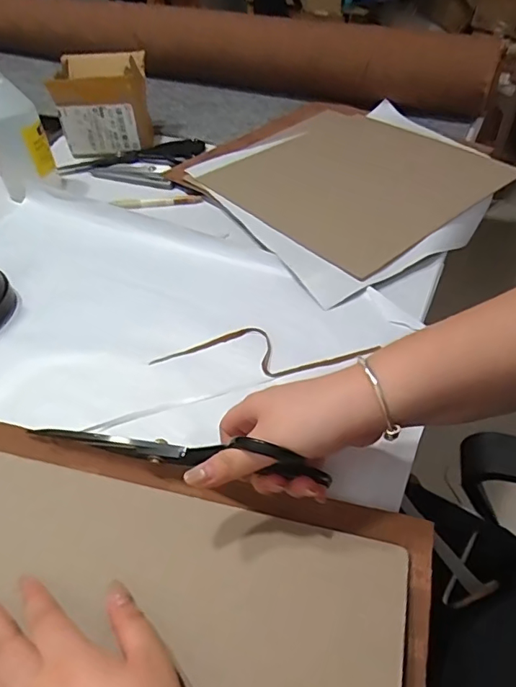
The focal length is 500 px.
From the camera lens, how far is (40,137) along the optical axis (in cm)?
68.6

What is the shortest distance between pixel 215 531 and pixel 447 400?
0.197m

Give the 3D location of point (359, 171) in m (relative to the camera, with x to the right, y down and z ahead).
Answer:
(0.168, -0.285, 0.825)

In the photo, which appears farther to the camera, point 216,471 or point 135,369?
point 135,369

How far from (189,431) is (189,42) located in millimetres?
842

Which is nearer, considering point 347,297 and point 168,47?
point 347,297

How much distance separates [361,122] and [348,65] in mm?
108

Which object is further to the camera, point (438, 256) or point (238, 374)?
point (438, 256)

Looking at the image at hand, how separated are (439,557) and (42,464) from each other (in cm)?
37.6

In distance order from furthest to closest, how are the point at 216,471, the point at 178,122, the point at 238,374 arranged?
1. the point at 178,122
2. the point at 238,374
3. the point at 216,471

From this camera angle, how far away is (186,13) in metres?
0.904

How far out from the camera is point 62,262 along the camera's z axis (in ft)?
2.013

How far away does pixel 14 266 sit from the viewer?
0.601 m

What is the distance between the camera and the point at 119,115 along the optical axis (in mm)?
766

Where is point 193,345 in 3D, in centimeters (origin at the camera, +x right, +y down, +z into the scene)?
(-6.7, 0.2, 51.6)

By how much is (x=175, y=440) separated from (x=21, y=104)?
51.1 centimetres

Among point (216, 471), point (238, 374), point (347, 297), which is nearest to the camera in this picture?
point (216, 471)

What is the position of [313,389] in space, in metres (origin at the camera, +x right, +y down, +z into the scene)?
(0.040, 0.033, 0.354)

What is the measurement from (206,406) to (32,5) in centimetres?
108.1

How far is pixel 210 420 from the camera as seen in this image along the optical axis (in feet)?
1.475

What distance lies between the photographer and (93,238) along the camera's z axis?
63.3 cm

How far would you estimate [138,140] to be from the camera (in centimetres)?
80.0

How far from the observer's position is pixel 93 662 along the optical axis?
286mm
